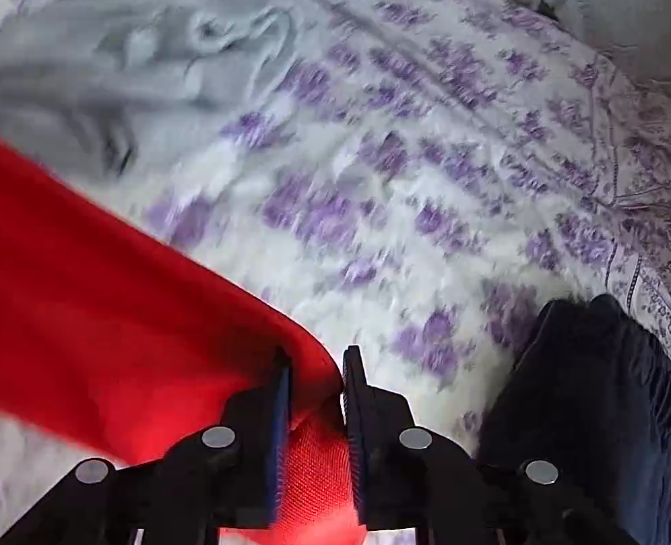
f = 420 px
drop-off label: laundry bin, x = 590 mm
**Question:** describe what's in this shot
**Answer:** A black two-fingered gripper is at a piece of red fabric over a white and purple floral cloth, with a grey cloth item at the upper left and a dark blue one at the right.

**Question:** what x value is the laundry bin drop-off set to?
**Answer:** 590 mm

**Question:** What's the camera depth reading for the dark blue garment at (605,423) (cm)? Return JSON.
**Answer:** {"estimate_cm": 17}

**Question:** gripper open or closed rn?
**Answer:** It's mostly closed, with the red fabric at its fingertips.

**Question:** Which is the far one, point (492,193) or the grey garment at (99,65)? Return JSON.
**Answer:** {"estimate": "point (492,193)"}

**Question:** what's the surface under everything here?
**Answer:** White fabric with purple flowers

